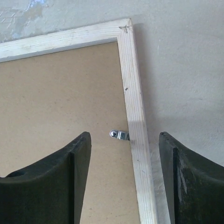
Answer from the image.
Counting only the direction the gripper points, the metal clip seen at (x=119, y=134) is ahead of the jaw tips by 1.1 in.
